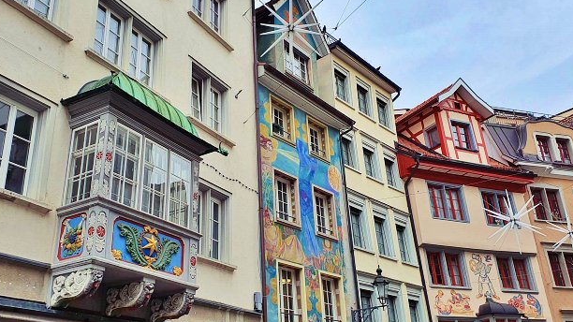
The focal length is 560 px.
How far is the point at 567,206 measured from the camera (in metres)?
27.4

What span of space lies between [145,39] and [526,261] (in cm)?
1962

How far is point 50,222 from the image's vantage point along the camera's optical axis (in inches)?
340

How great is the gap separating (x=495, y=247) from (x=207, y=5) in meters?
15.9

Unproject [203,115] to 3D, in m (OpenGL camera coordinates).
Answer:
(-2.06, 1.13, -13.87)

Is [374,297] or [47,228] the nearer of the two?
[47,228]

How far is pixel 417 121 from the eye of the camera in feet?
89.0

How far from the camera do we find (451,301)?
2129 centimetres

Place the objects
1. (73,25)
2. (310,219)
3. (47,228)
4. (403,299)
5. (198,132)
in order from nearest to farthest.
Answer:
1. (47,228)
2. (73,25)
3. (198,132)
4. (310,219)
5. (403,299)

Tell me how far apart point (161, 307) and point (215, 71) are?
6.80 m

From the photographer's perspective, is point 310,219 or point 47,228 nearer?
point 47,228

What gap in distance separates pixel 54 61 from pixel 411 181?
16.4 metres

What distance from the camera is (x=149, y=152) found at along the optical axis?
9976 mm

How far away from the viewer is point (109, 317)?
9097 mm

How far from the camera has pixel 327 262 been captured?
16.5m

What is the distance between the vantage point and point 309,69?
20.3 meters

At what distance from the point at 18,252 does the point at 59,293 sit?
85 cm

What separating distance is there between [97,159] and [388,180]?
609 inches

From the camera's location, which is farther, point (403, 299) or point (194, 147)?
point (403, 299)

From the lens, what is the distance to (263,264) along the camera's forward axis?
1391 centimetres

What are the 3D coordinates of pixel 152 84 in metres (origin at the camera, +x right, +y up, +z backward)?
(-2.90, 1.65, -12.02)

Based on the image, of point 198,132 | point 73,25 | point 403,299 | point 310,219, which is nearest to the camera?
point 73,25

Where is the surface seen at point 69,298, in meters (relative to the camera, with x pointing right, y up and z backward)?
(-3.16, -2.00, -8.04)
